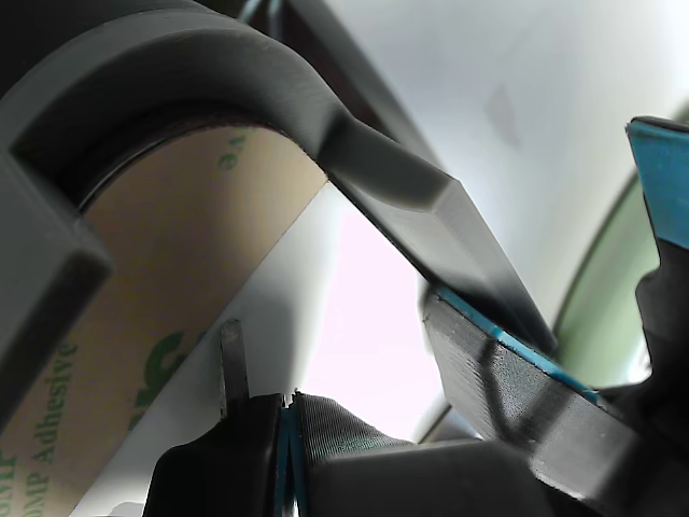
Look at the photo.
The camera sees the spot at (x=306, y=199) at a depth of 11 centimetres.
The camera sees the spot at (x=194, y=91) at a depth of 9 centimetres.
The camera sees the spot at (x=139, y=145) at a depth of 8 centimetres.
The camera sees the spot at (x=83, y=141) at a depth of 8 centimetres.
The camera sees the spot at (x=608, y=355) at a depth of 53 centimetres.
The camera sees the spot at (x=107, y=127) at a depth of 8 centimetres.
